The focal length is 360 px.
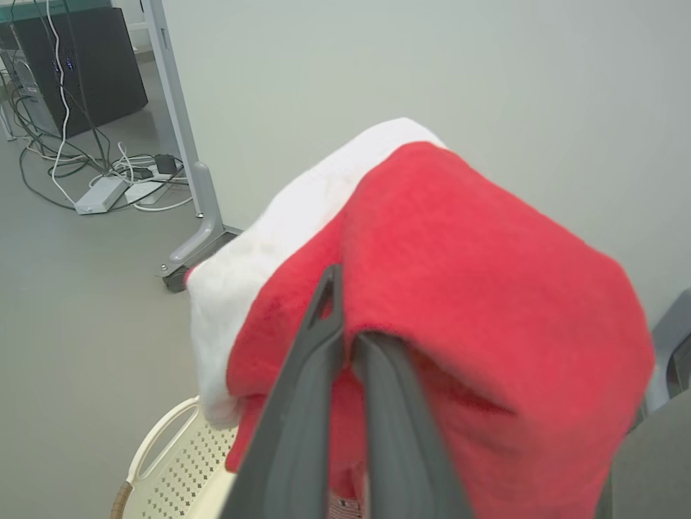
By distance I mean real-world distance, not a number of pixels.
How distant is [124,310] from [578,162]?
891mm

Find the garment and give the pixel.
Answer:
[469,287]

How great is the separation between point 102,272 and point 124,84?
1304 millimetres

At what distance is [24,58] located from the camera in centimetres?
119.8

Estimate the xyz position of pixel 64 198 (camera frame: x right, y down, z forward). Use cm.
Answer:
(-91.3, -19.8, 112.4)

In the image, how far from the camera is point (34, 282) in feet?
2.71

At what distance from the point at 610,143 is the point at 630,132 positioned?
2.5 centimetres

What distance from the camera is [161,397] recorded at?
613mm

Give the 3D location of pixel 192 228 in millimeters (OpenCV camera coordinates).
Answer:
(-440, -88, 1010)

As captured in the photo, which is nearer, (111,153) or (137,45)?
(111,153)

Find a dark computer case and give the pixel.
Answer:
(80, 72)

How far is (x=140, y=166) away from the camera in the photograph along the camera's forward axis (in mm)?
1228

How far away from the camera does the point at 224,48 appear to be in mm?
598

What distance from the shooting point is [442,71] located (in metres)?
0.48

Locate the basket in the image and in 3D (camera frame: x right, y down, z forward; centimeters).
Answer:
[181,454], at (-20.9, 24.7, 44.1)

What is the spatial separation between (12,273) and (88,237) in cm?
18.8

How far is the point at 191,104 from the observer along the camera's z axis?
0.70 m

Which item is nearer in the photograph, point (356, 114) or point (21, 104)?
point (356, 114)

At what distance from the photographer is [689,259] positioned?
47.9cm

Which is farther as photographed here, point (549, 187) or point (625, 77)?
point (549, 187)
